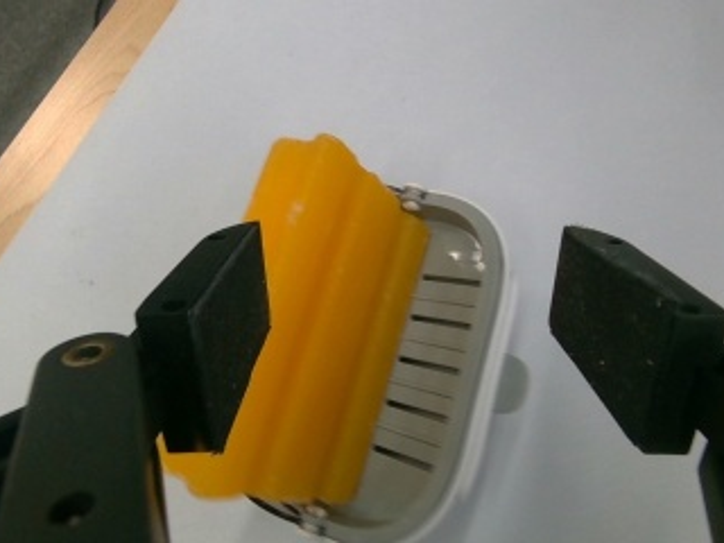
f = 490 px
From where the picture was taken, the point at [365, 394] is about 177 millimeters away.
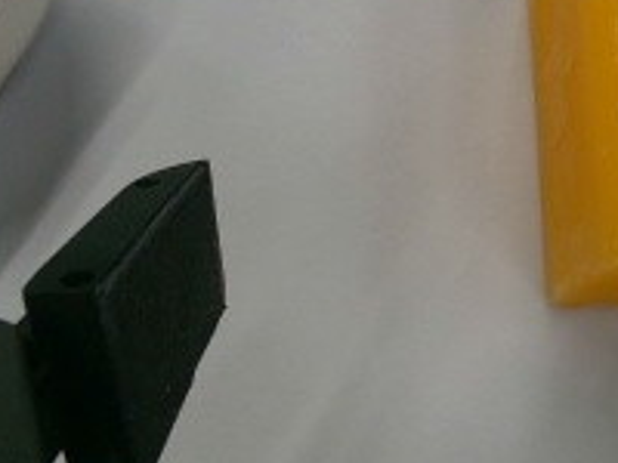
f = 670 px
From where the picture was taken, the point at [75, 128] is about 215 millimeters away.
